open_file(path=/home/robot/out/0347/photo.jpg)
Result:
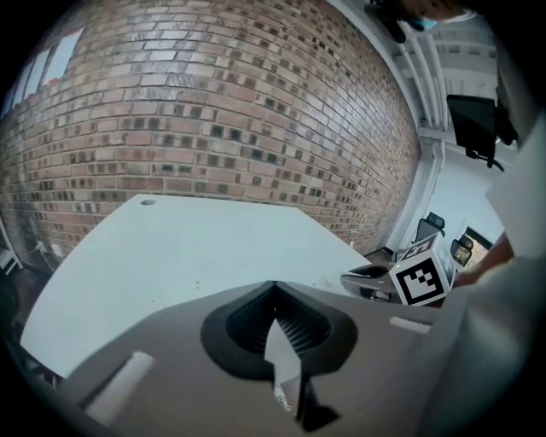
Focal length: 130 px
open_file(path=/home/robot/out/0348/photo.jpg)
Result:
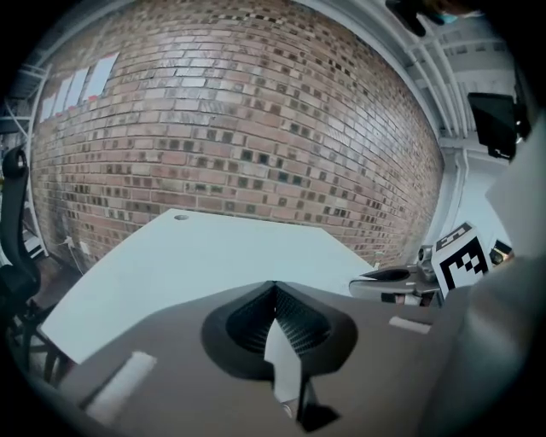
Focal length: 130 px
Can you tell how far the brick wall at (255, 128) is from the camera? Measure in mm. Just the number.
499

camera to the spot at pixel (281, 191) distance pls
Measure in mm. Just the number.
628

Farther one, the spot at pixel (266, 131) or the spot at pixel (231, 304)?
spot at pixel (266, 131)

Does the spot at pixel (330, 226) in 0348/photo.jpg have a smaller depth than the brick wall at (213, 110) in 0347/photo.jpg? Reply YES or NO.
NO

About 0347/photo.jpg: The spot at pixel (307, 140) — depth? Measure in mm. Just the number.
611

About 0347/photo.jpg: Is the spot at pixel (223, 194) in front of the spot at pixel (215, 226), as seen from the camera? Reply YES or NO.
NO

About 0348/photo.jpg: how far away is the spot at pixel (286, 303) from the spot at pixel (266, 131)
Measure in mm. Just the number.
624

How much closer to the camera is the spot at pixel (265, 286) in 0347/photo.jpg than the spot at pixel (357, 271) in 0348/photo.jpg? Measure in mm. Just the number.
262

